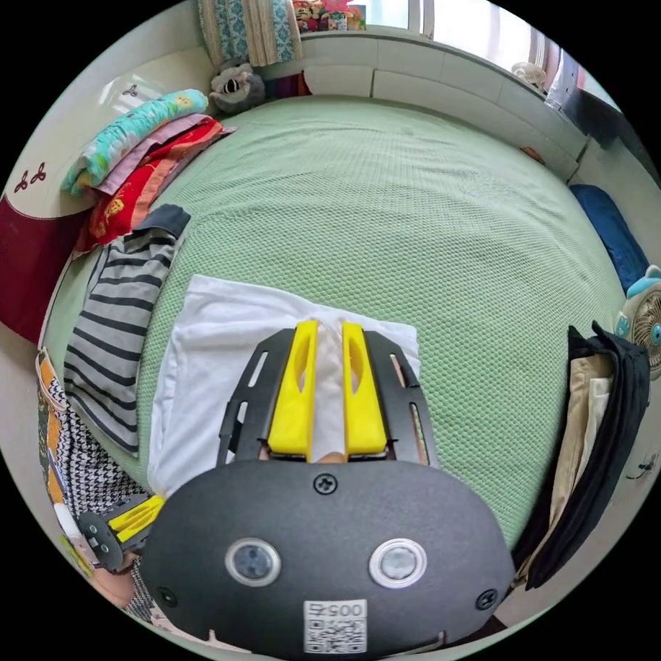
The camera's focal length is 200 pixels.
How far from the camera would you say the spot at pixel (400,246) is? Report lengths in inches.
9.9 inches
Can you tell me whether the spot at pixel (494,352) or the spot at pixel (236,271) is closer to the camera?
The spot at pixel (494,352)
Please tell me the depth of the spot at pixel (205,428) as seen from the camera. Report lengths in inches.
7.6 inches
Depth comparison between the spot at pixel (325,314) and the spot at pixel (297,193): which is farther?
The spot at pixel (297,193)
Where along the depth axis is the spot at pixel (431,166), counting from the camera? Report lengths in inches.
13.4 inches
